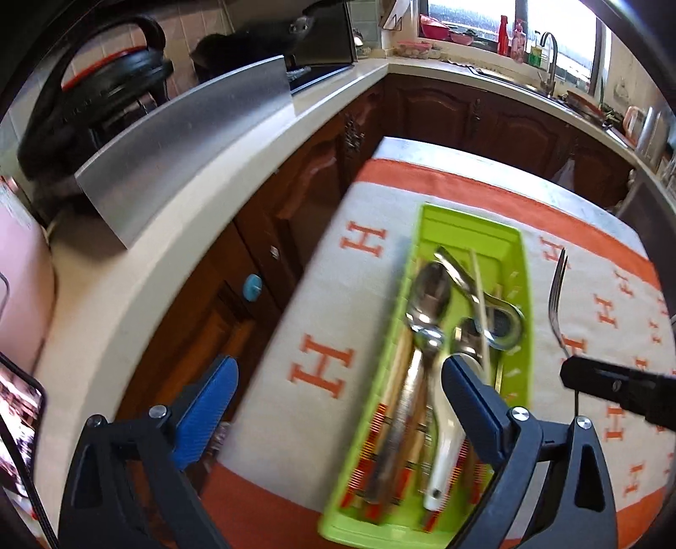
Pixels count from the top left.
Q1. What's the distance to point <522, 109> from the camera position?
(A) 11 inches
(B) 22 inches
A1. B

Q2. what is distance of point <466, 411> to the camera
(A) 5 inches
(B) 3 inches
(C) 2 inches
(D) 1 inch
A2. B

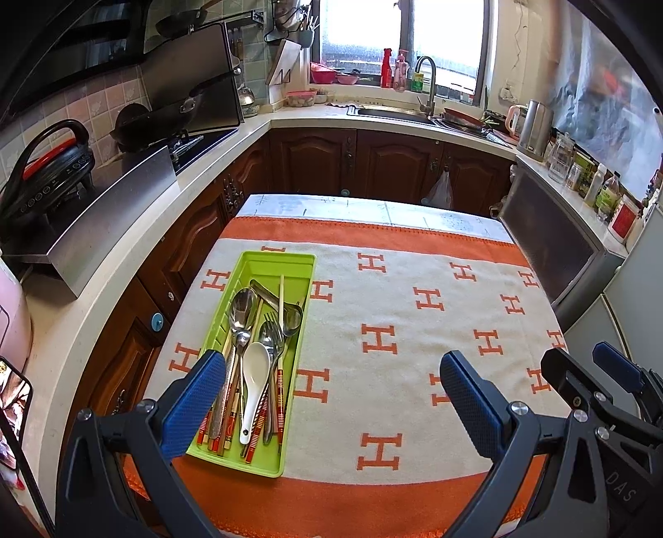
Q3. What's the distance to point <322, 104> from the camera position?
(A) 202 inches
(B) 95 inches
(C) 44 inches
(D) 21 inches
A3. C

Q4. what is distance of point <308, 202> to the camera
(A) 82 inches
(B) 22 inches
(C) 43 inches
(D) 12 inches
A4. B

